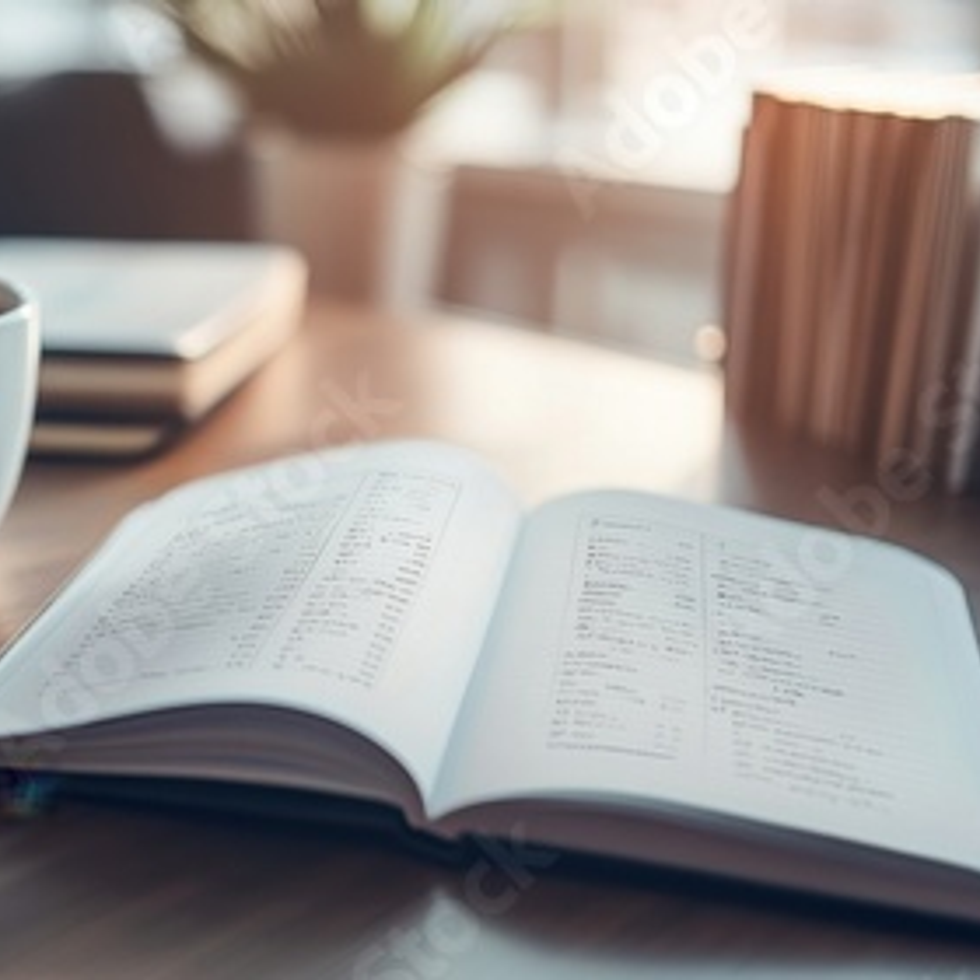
Give an estimate of the distance between the plant pot seen at x=355, y=215 and the open book seen at x=530, y=673. Give it in mm. -> 600 millimeters
How far is the plant pot from me, looking through this camera (mm)? -> 1177 millimeters
How far does the book page seen at x=733, y=677 lie from the point of view of this shot (mm)? -> 607 millimeters
Can you tell how far the open book seen at x=530, y=673 is from the camera (mm)? -> 605 millimeters
the depth at point x=936, y=841 (mm)? -> 550 millimeters
camera to point x=183, y=358 distance pls
Give it in mm. -> 814 millimeters
How distant is the book page seen at x=733, y=677 from point x=936, y=841 (mm)? -> 75 millimeters
